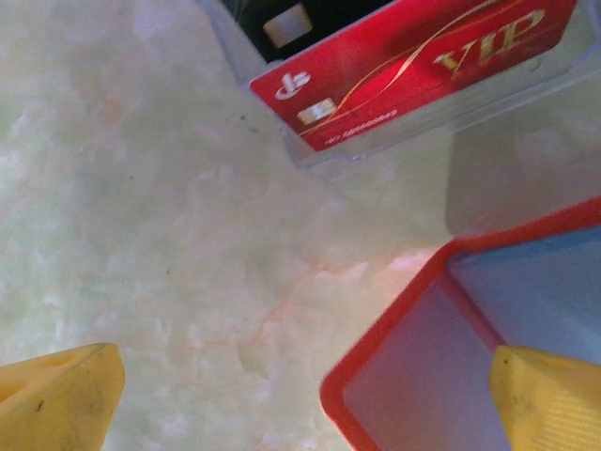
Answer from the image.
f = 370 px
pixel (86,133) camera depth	0.177 m
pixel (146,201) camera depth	0.173 m
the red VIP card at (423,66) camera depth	0.107 m
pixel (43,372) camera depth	0.073 m
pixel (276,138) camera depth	0.151 m
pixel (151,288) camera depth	0.180 m
